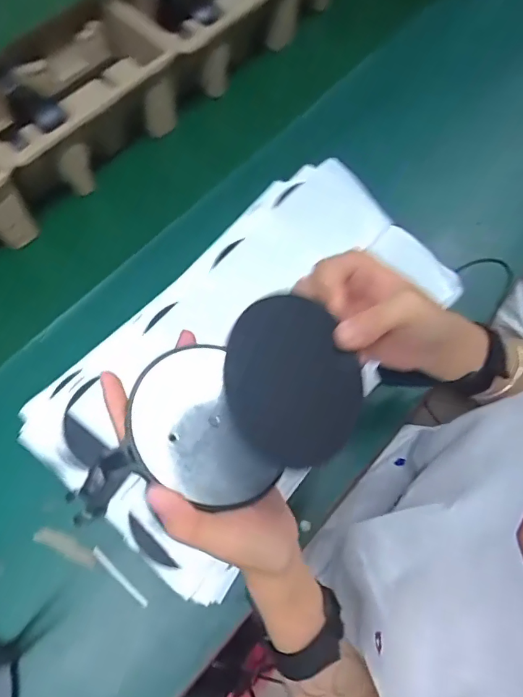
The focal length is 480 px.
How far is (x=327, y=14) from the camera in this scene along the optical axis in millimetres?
741

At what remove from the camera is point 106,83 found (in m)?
0.51

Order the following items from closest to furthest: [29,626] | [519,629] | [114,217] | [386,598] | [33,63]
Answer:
[519,629], [386,598], [29,626], [33,63], [114,217]

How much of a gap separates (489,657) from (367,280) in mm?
215

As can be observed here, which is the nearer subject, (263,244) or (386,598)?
(386,598)

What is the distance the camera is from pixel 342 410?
0.27 metres

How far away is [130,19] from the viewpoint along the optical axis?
1.791 ft

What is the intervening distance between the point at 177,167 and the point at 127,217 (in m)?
0.10

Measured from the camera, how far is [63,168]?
1.794 feet

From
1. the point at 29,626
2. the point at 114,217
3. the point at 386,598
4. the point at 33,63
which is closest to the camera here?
the point at 386,598

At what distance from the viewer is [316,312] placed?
26.6 centimetres

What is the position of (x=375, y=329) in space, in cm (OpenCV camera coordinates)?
(6.8, -1.1, 28.4)

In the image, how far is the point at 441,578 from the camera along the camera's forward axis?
0.28 m

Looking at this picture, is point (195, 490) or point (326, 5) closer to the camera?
point (195, 490)

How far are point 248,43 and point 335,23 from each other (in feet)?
0.76

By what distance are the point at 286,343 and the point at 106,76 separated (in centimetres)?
43.0

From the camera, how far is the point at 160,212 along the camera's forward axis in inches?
28.64

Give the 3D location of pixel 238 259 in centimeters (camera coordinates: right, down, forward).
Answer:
(-2.6, -10.0, 53.5)

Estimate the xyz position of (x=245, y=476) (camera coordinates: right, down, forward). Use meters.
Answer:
(-0.009, 0.073, 0.271)

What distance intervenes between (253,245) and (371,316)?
28.0cm

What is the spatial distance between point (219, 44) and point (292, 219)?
0.789 ft

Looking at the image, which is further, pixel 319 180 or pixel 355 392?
pixel 319 180

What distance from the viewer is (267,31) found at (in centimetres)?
65.1
